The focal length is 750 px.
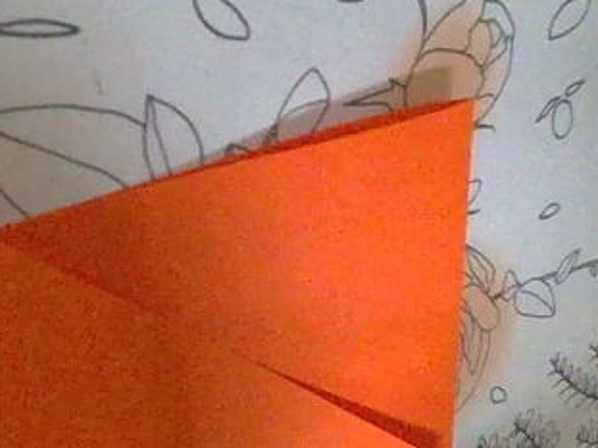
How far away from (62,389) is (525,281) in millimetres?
75

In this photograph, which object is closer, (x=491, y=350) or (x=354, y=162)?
(x=354, y=162)

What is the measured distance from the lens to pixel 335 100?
86 millimetres

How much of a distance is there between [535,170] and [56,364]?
0.074 meters

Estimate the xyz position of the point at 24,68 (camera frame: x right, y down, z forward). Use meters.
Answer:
(-0.024, -0.014, 0.063)

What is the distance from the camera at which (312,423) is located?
3.72 inches

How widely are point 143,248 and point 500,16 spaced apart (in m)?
0.055

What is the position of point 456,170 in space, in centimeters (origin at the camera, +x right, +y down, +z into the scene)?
(1.9, -0.7, 9.8)

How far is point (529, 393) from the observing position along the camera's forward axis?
0.129 m

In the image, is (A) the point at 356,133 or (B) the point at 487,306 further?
(B) the point at 487,306

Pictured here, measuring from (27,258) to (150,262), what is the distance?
0.013 metres

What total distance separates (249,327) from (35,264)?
2.7cm

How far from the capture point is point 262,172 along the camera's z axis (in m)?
0.080

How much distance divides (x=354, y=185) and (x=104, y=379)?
3.6 centimetres

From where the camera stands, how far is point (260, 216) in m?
0.081

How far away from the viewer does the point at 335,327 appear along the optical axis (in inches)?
3.65

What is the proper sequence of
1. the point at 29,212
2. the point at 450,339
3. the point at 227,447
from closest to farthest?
the point at 29,212 → the point at 227,447 → the point at 450,339

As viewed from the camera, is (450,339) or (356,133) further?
(450,339)

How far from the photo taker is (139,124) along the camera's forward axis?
71mm

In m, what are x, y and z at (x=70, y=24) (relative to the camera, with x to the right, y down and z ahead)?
(-0.020, -0.018, 0.064)

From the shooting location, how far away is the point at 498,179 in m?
0.108

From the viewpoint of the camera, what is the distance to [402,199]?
93 millimetres

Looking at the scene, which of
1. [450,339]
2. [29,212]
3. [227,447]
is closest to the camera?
[29,212]
